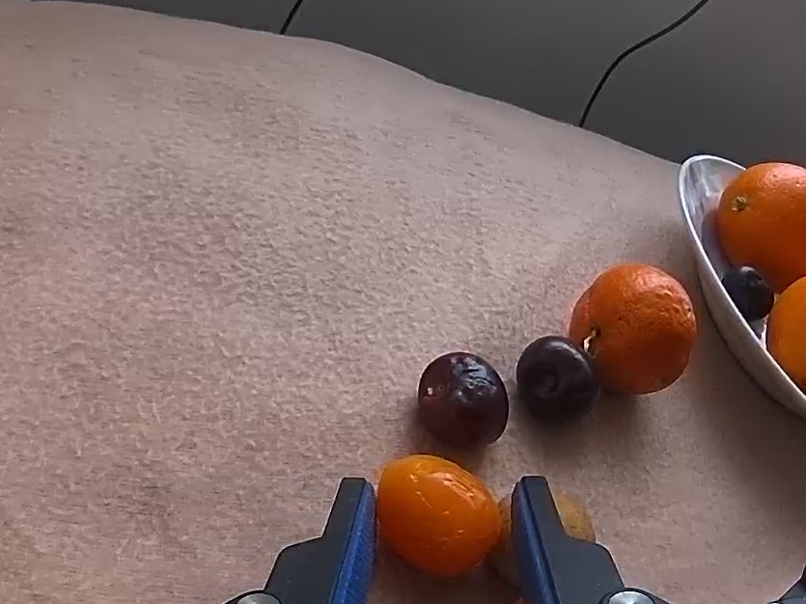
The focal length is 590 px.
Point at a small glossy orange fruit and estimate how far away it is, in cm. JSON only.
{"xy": [437, 514], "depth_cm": 11.9}
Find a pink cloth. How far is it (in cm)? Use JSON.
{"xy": [22, 281], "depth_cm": 12.2}
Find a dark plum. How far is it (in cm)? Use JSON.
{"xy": [748, 290], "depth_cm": 23.0}
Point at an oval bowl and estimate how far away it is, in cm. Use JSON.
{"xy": [775, 368], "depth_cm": 18.8}
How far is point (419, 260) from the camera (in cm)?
18.6
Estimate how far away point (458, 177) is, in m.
0.222
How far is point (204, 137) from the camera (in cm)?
17.8
